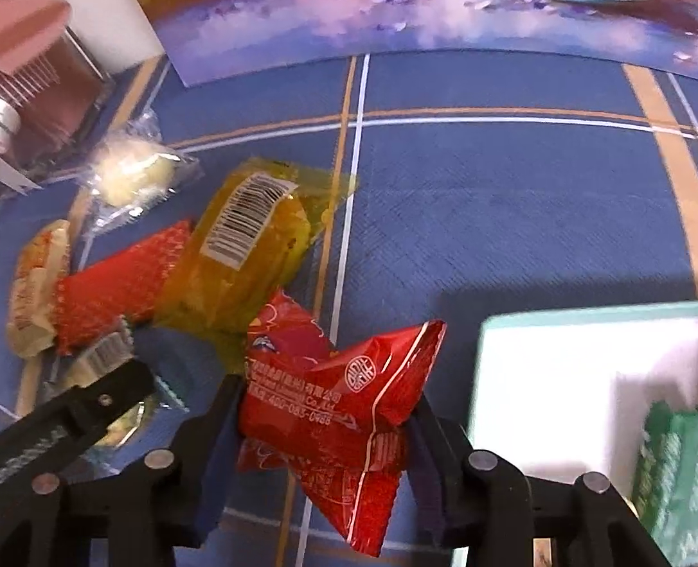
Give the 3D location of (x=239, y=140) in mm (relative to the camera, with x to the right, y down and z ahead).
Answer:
(-73, -97, 248)

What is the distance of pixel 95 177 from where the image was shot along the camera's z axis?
0.212 meters

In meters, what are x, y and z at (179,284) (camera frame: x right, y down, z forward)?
(-0.076, 0.000, 0.167)

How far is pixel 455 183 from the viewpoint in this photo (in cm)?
19.9

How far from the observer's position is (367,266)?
0.635 ft

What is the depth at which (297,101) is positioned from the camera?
0.816 ft

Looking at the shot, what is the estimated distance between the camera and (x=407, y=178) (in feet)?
0.677

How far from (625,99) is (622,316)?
0.532 ft

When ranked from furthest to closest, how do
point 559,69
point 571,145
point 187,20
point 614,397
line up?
point 187,20 → point 559,69 → point 571,145 → point 614,397

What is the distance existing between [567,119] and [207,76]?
27.2 centimetres

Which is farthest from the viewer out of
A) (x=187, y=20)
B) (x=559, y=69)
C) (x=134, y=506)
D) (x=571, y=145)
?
(x=187, y=20)

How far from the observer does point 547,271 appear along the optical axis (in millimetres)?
172

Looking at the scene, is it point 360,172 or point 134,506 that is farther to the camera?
point 360,172

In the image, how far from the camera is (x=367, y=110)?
231mm

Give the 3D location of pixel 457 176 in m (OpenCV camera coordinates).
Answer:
(0.058, -0.057, 0.200)

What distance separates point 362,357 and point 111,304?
0.187 m

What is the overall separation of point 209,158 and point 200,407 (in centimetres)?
16.4

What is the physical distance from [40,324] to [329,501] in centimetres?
22.3

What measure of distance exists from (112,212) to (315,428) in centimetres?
20.8

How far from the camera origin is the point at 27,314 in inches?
7.86

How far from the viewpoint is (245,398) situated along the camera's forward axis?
10.0cm

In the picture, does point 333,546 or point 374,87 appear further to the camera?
point 374,87
